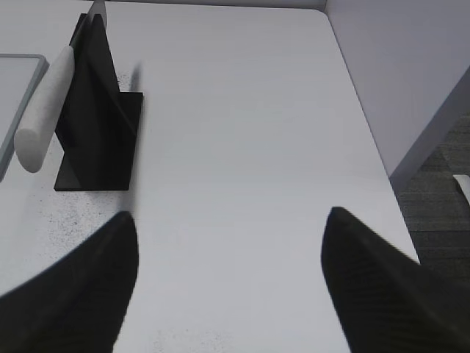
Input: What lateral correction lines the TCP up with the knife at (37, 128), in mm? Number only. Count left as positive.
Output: +135
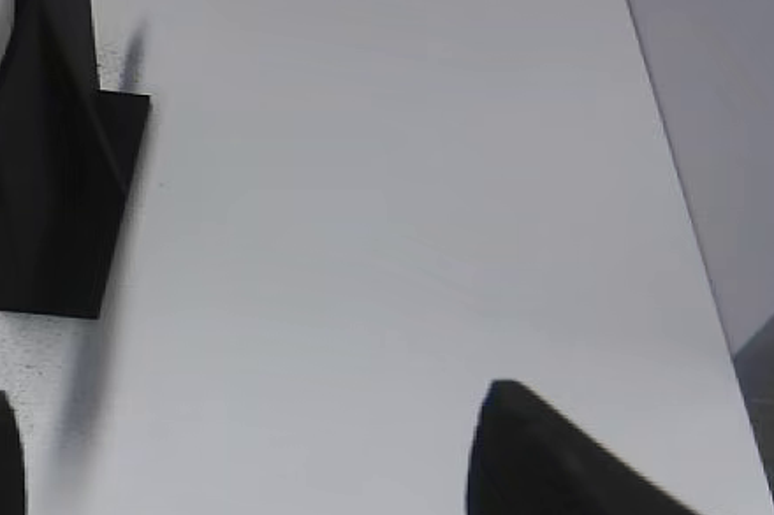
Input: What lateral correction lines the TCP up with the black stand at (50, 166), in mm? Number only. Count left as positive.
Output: +89
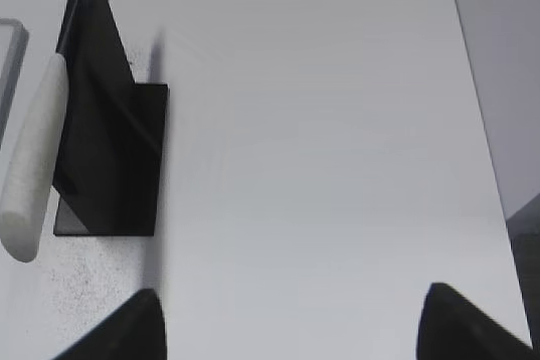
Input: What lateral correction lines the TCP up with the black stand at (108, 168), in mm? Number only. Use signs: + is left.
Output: +138
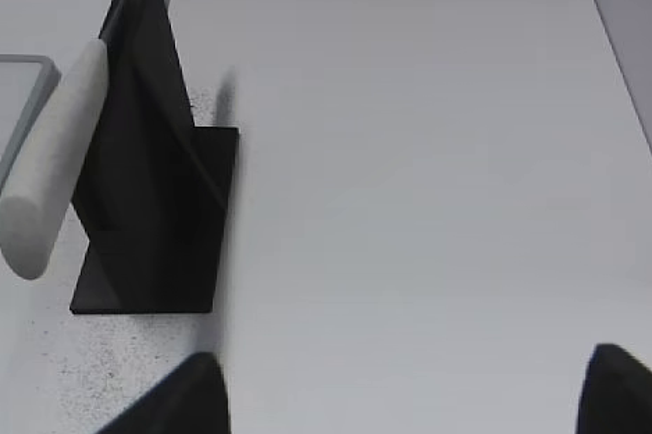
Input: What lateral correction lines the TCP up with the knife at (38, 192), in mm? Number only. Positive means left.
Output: +135
